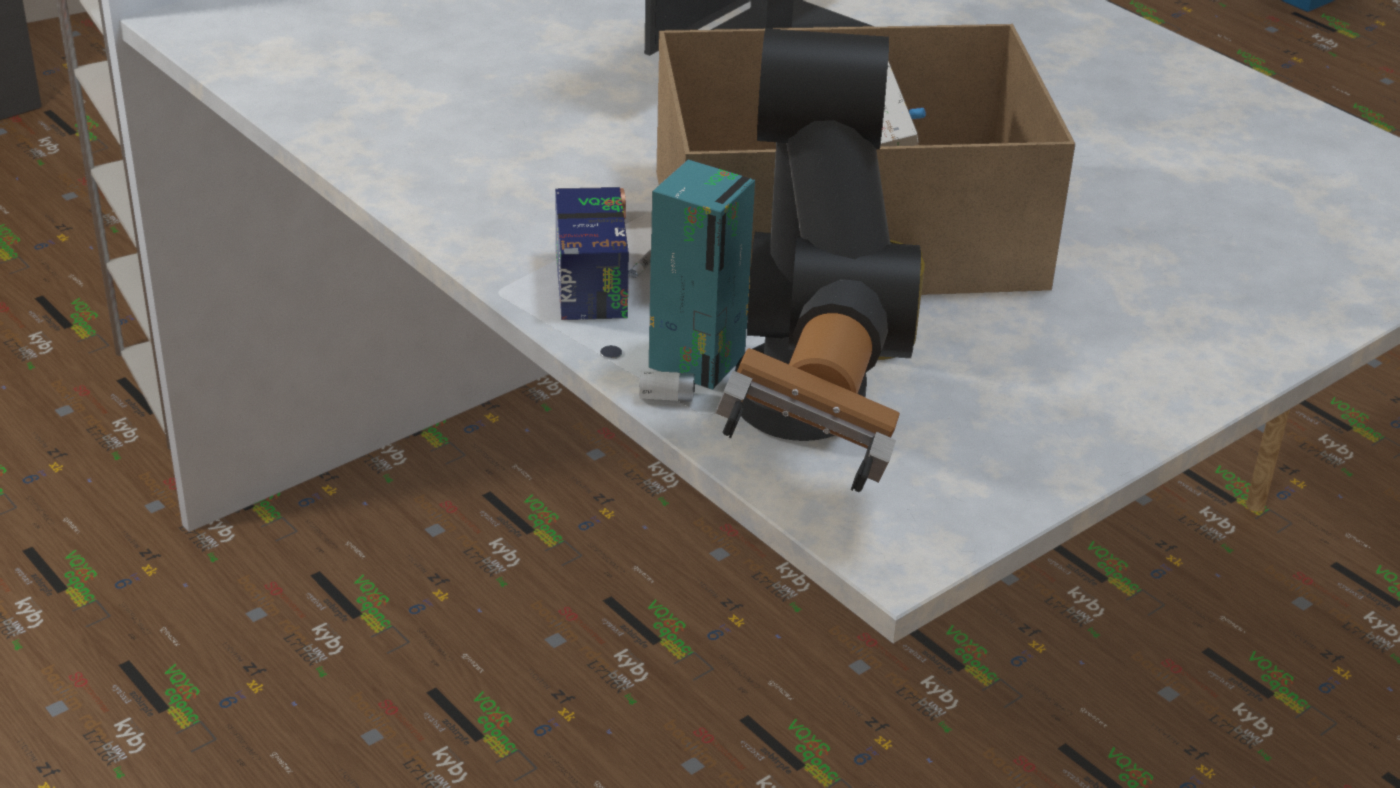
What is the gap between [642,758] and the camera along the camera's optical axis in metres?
2.640

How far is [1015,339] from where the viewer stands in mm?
1997

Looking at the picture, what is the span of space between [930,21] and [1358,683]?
1.089 meters

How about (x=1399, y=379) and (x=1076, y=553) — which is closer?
(x=1076, y=553)

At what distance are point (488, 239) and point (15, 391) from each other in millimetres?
1425

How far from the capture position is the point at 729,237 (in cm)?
183.1

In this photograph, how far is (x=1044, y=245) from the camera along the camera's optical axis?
6.677 ft

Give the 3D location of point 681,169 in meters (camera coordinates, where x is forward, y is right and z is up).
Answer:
(1.852, -0.017, 0.204)

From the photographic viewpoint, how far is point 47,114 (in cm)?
395.5

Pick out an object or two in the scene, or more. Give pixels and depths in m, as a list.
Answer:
- box (591,253): 1.954 m
- battery (640,265): 2.064 m

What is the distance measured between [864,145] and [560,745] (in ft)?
4.070

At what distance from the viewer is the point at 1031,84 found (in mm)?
2098

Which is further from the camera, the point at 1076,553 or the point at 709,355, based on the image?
the point at 1076,553

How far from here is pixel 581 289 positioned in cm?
197.7

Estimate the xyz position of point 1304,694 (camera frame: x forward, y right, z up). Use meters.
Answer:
(2.775, 0.825, -0.410)

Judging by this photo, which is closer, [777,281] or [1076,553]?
[777,281]

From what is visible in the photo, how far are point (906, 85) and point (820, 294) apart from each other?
2.110ft

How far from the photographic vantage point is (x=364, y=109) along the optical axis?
232.8 centimetres
